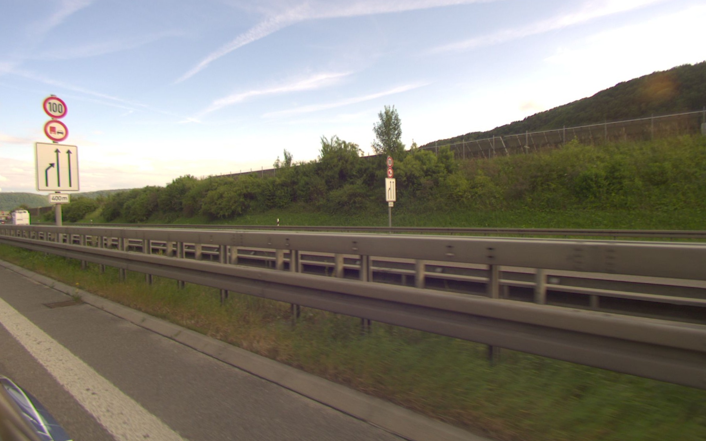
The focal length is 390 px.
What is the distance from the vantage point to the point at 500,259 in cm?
288

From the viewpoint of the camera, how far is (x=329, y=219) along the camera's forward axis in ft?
115

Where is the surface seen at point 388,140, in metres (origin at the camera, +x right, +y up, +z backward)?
(3.34, 7.39, -37.09)

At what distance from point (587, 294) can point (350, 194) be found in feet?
100

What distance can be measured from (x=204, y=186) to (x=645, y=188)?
44223 mm

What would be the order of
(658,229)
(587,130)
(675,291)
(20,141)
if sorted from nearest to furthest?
(675,291), (20,141), (658,229), (587,130)

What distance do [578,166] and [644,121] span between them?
7.28 meters

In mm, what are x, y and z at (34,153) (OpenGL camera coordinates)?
(-10555, 2160, -12667)

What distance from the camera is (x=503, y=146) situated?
111 feet

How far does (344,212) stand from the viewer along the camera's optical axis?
1371 inches

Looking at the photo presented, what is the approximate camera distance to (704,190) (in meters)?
20.2

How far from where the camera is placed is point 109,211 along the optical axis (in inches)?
2775

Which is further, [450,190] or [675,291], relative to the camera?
[450,190]

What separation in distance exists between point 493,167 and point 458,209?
4.26 m

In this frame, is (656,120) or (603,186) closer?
(603,186)

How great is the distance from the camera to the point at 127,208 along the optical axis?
62.2m

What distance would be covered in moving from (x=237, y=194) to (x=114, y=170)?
1150 inches

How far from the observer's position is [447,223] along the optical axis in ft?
89.9

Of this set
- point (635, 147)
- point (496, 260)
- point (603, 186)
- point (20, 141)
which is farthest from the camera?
point (635, 147)

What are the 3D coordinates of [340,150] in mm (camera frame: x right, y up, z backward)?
(-1294, 7225, -41600)

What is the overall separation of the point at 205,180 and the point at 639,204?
4986 centimetres

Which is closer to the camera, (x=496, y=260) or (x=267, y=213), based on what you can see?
(x=496, y=260)

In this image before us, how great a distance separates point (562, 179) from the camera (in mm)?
24796
